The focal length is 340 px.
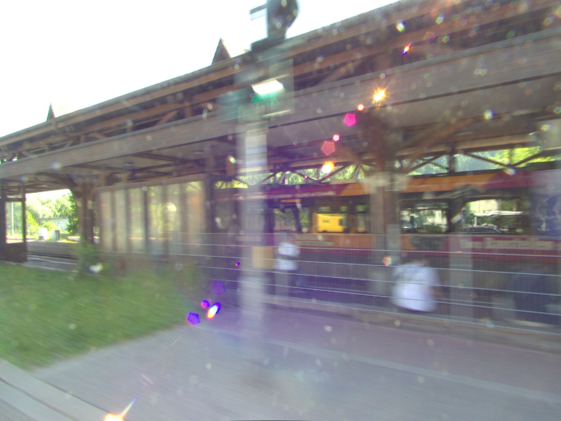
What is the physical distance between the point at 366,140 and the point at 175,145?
379cm

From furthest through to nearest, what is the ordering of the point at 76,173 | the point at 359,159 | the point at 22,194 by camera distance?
the point at 22,194, the point at 76,173, the point at 359,159

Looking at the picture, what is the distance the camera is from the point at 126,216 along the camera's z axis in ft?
27.0

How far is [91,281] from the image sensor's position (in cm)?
695

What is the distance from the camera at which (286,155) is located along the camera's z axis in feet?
28.1

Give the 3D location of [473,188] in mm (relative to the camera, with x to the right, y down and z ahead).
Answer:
(6831, -726, 12421)

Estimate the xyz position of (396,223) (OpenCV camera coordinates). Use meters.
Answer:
(2.08, 0.22, 6.23)

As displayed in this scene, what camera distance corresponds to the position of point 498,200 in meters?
12.0

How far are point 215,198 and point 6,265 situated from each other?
7.25m

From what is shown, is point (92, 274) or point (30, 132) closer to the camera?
point (92, 274)

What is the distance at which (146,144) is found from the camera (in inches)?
275

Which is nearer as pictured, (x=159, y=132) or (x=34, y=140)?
(x=159, y=132)

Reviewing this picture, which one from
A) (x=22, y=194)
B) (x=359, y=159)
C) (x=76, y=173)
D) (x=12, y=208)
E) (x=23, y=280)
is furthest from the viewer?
(x=22, y=194)

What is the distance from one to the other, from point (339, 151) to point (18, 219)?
12.3m

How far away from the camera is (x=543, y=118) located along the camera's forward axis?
18.1 ft

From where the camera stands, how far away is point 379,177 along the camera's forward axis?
6.26 meters

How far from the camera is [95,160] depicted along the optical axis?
7.97m

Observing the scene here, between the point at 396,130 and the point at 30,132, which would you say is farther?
the point at 30,132

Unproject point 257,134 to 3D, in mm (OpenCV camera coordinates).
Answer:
(-204, -644, 3063)

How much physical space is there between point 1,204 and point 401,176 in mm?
13408

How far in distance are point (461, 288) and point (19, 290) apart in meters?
11.1

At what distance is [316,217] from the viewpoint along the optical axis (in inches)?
608

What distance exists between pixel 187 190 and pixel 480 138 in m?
5.91
